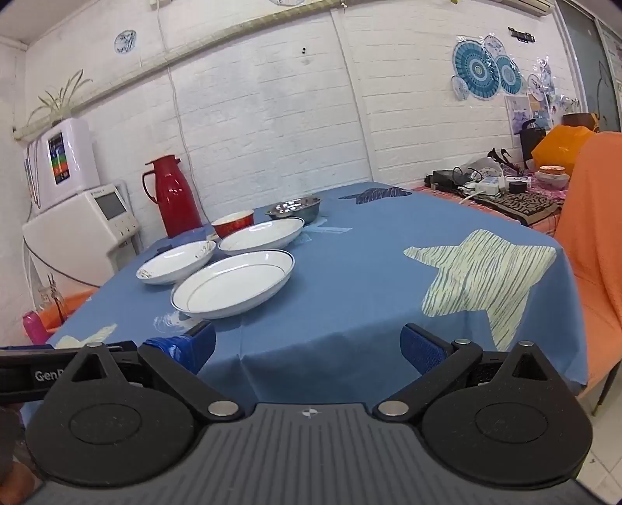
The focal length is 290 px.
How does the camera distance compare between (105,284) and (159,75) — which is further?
(159,75)

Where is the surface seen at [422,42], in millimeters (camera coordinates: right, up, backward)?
(497, 942, -964)

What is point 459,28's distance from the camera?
3.118 feet

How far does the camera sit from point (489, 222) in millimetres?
425

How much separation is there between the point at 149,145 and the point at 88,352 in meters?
1.134

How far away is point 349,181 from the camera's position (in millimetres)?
1114

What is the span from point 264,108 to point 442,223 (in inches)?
32.17

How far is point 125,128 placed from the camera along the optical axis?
90.1 cm

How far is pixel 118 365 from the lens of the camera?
7.0cm

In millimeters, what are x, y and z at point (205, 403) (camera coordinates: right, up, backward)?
(-24, -34, -57)

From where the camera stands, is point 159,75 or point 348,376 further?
point 159,75

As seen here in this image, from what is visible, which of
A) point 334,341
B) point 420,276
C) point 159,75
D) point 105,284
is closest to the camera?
point 334,341

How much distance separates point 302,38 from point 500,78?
40.35 inches

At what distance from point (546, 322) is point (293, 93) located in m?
1.056

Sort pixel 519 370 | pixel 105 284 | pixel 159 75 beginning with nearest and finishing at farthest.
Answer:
pixel 519 370 < pixel 105 284 < pixel 159 75

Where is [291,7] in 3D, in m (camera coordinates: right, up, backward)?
(-0.079, 0.985, -0.847)

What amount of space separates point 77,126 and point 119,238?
468mm

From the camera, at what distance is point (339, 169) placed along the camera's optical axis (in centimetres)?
109.5

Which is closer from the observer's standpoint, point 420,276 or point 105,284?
point 420,276

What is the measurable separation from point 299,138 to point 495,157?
0.936 metres

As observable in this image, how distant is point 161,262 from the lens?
0.586 m

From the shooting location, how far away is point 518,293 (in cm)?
27.3

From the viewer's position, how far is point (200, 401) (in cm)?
5.7
